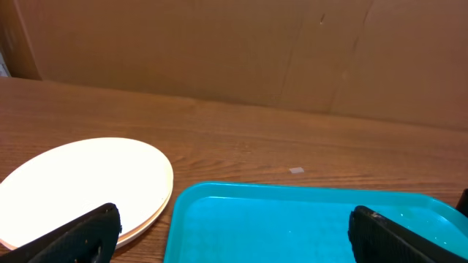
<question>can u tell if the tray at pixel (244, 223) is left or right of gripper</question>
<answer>right</answer>
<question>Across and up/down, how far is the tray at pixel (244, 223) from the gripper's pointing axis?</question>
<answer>1.2 cm to the right, 15.9 cm down.</answer>
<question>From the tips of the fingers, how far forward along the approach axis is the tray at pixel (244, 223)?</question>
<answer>14.5 cm.</answer>
